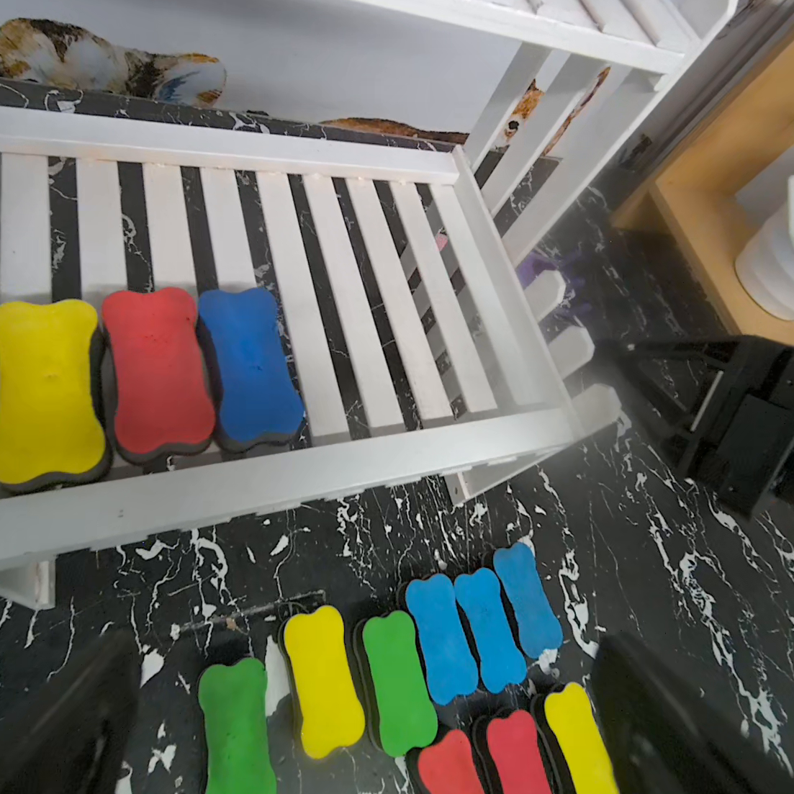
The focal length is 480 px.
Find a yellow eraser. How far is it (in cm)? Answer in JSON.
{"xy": [45, 391], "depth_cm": 17.2}
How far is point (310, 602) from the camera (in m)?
0.324
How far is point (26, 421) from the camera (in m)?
0.165
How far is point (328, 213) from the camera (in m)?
0.288
